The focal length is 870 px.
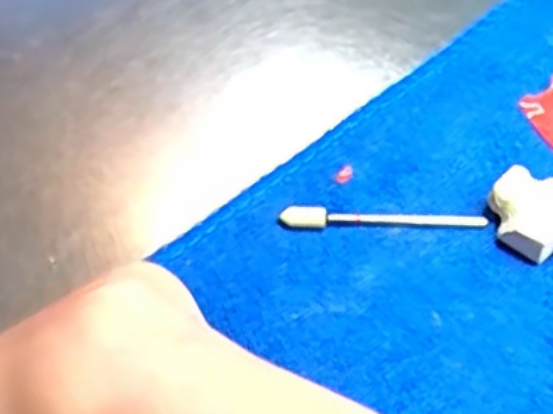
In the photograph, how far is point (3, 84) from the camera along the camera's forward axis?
0.814 ft

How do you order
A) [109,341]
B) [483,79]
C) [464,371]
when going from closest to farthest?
1. [109,341]
2. [464,371]
3. [483,79]

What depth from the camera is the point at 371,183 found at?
21.7 centimetres

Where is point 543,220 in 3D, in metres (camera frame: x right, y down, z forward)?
(0.059, 0.003, 0.195)

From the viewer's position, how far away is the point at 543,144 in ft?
0.724

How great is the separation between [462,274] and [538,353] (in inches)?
0.95

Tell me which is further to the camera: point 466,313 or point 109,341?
point 466,313

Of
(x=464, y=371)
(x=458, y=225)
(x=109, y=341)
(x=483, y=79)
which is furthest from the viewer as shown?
(x=483, y=79)

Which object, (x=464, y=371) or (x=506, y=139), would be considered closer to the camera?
(x=464, y=371)

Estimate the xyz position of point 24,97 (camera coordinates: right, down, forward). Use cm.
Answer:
(-7.2, -3.1, 24.5)

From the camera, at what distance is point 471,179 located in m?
0.217

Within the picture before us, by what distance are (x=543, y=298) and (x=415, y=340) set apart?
3.1cm

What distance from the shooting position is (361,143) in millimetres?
223

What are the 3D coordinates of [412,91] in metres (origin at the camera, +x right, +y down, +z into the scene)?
(0.036, -0.031, 0.232)

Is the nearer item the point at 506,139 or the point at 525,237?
the point at 525,237

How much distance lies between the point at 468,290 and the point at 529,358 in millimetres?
20

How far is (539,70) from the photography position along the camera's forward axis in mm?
236

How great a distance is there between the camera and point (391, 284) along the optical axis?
20.1 centimetres

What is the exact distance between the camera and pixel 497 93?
232 millimetres

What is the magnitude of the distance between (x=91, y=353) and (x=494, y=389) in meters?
0.103

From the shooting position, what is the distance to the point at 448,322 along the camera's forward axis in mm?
194
